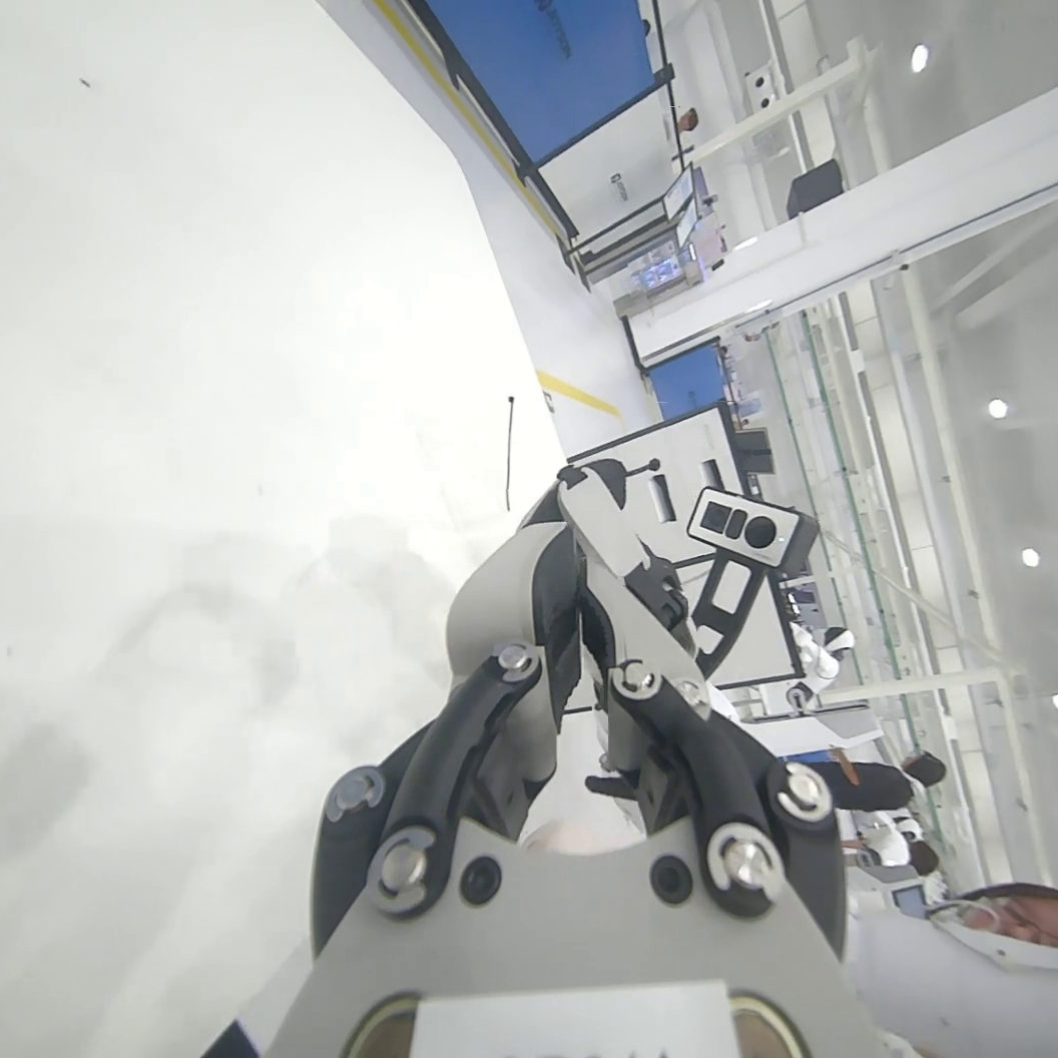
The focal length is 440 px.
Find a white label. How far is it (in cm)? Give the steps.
Location: (652, 1019)
Opposite edges: (417, 1019), (730, 1019)
Size in pixels = 730 - 417 = 313 px
Actual size ≈ 3.3 cm
Distance = focal length × actual size / size in pixels = 440 × 3.3 / 313 = 4.6 cm
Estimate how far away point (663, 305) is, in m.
2.976
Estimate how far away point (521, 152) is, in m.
2.148
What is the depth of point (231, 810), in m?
0.170
